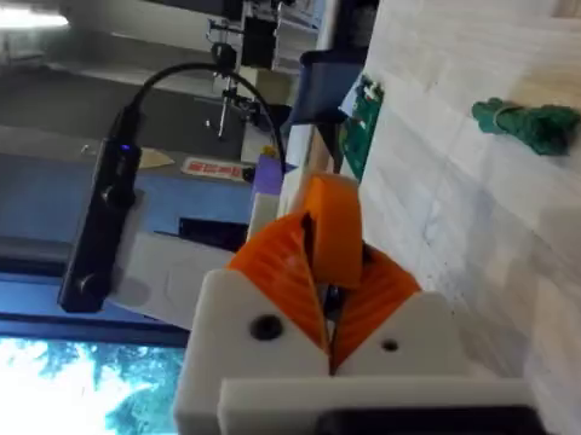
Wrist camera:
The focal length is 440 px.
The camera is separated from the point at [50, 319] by 9.2 feet.
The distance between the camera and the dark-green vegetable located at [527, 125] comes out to 0.9 feet.
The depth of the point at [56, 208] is 9.8 feet.
